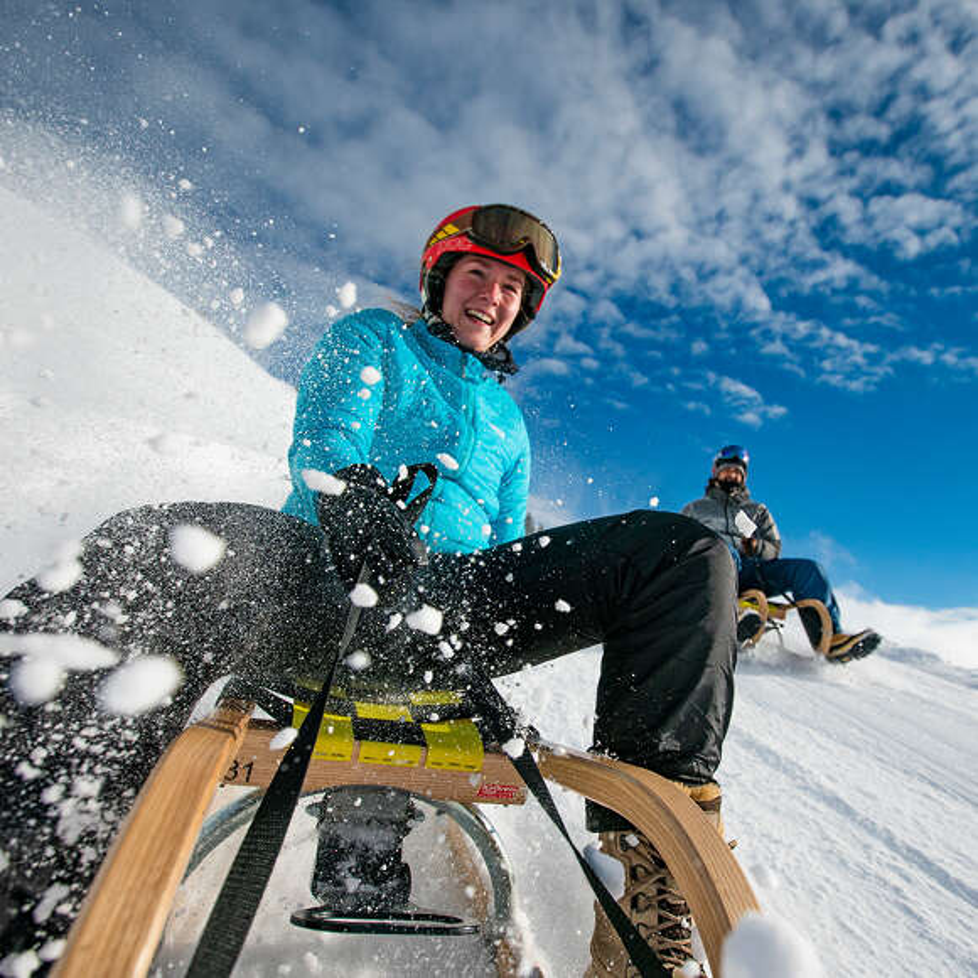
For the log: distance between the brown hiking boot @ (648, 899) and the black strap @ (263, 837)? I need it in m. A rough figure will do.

around 0.47 meters

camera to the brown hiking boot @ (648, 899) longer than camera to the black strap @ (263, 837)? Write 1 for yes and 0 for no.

1

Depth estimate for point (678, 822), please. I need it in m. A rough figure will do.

around 0.67 meters

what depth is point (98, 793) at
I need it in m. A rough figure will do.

around 0.60 meters

